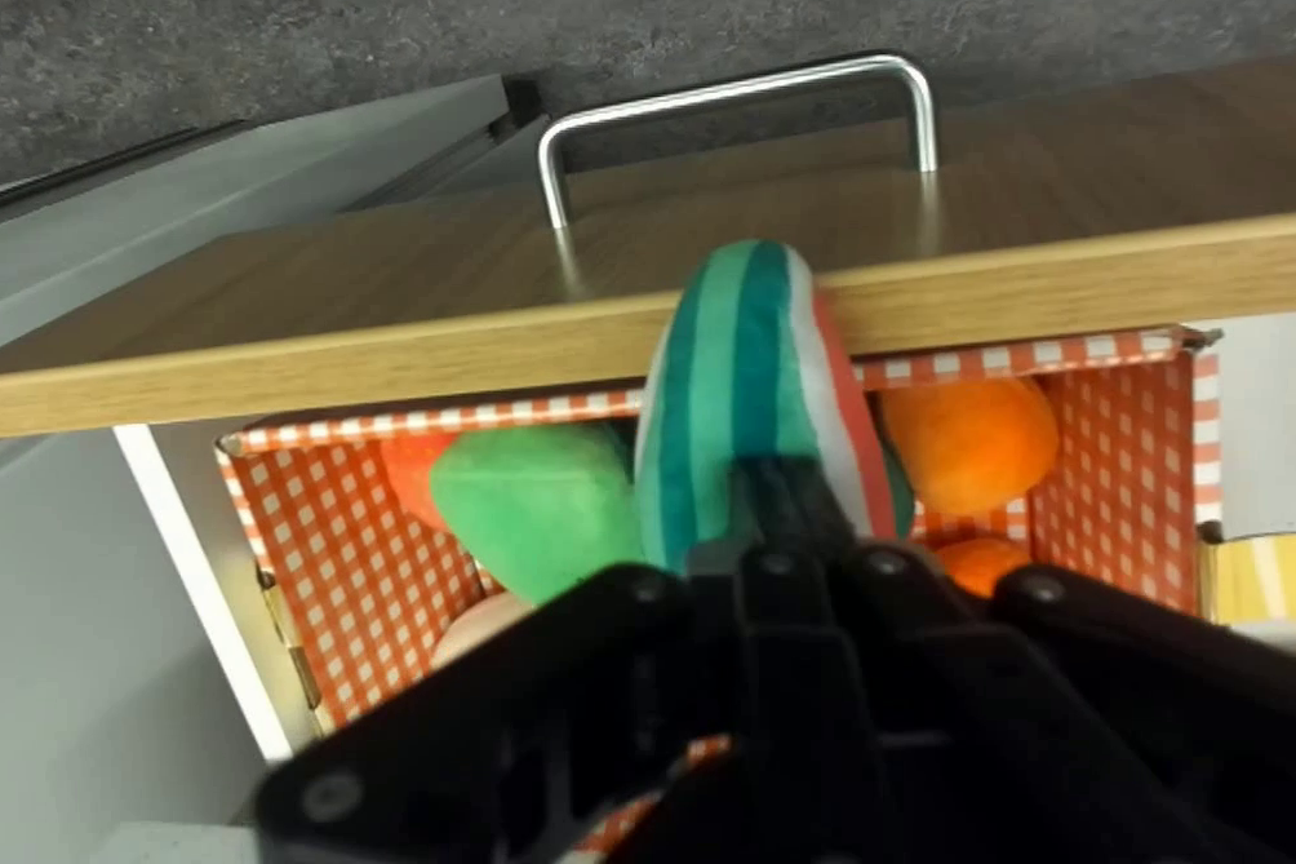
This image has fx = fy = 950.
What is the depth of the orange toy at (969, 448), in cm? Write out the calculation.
True size ~ 4.7 cm
Edge pixels: (899, 456), (1057, 440)
Apparent size = sqrt((1057 - 899)**2 + (456 - 440)**2) = 159 px
Depth = focal length * true size / apparent size = 950 * 4.7 / 159 = 28.1 cm
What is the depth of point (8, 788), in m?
0.370
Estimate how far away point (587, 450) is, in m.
0.263
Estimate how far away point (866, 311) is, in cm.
19.2
